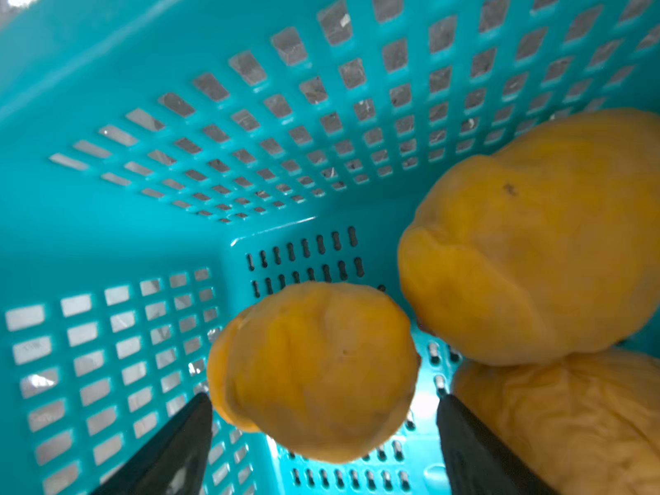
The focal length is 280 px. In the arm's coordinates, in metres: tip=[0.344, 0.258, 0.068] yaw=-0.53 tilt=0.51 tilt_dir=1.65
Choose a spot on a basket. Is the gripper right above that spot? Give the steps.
Basket: pixel (76, 205)
Where the gripper would land: (330, 406)
Gap right in the picture ≈ -0.081 m
Gap up in the picture ≈ 0.063 m
Picture right, in the arm's axes = (cos(yaw), sin(yaw)) = (cos(-0.53), sin(-0.53)) = (0.863, -0.506)
Picture up, in the arm's axes = (-sin(yaw), cos(yaw)) = (0.506, 0.863)
Move = gap right * picture right + gap up * picture up = -0.081 * (0.863, -0.506) + 0.063 * (0.506, 0.863) = (-0.038, 0.095) m
Goal = tip + move = (0.344, 0.258) + (-0.038, 0.095) = (0.306, 0.353) m
Length of the move = sqrt((-0.038)^2 + 0.095^2) = 0.102 m
Lined up (within 0.02 m)? 0.102 >= 0.02, so no
